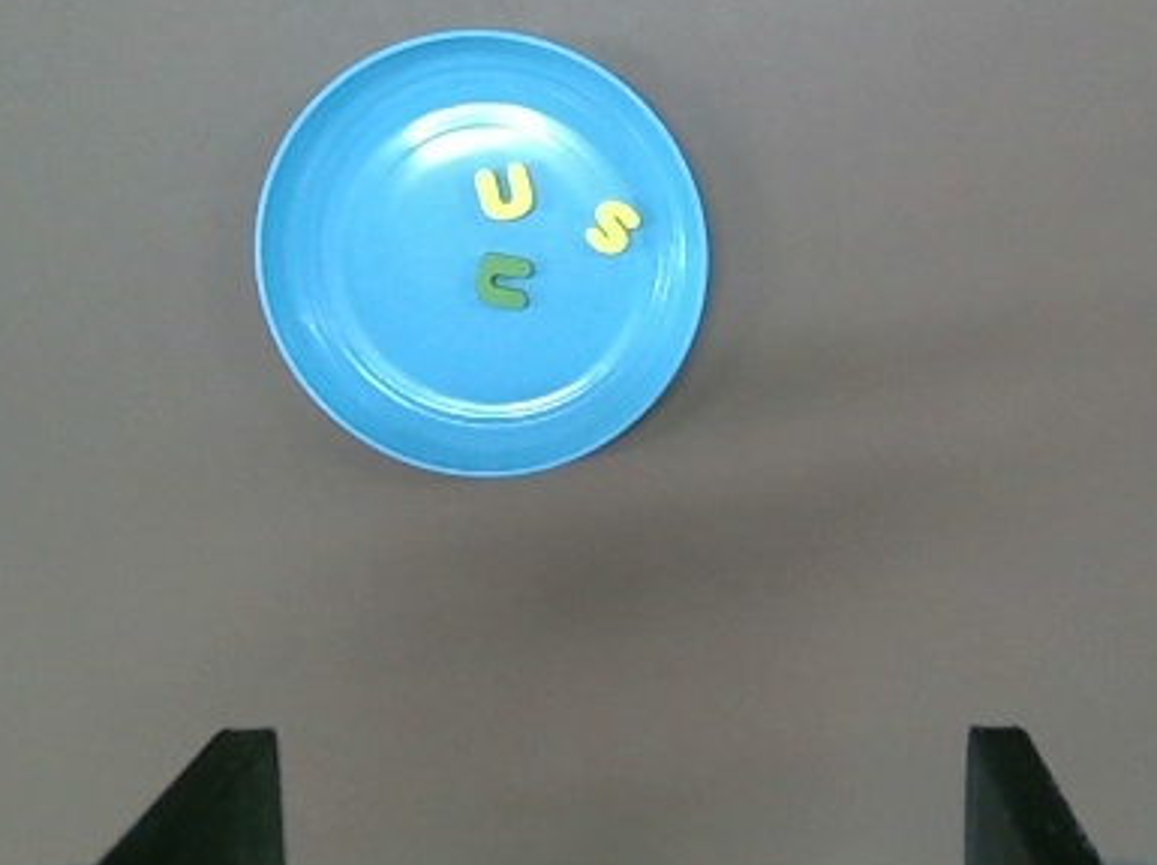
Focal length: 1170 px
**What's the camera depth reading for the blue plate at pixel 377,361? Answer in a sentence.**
The depth is 531 mm.

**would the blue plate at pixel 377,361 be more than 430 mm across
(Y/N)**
N.

